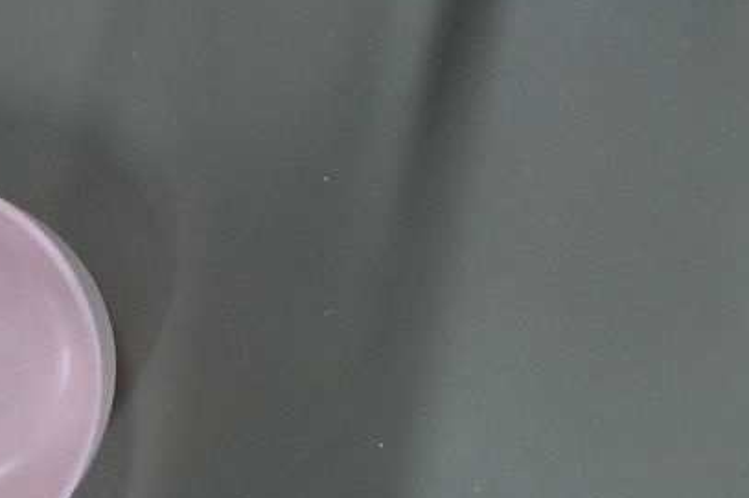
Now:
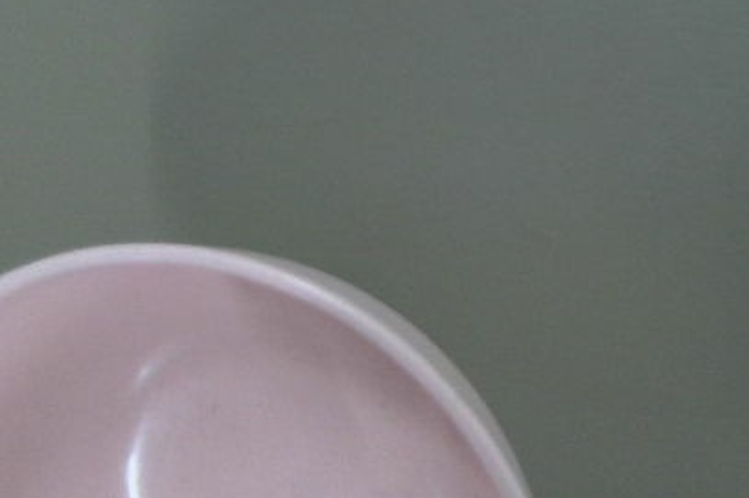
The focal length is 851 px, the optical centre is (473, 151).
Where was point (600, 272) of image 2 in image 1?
out of view
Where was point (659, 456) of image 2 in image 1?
out of view
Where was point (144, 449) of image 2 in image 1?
out of view
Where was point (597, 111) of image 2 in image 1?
out of view
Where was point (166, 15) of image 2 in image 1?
out of view
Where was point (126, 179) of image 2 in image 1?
out of view
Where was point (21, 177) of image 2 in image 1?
out of view
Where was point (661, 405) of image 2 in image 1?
out of view
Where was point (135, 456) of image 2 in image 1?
out of view
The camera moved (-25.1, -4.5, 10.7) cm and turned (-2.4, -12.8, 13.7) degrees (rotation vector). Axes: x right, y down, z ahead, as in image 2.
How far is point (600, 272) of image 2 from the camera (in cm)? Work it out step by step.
Match in image 1: out of view, so can't triangulate
Estimated depth: about 28.1 cm
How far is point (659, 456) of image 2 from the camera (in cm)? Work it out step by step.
Match in image 1: out of view, so can't triangulate
Estimated depth: about 27.6 cm
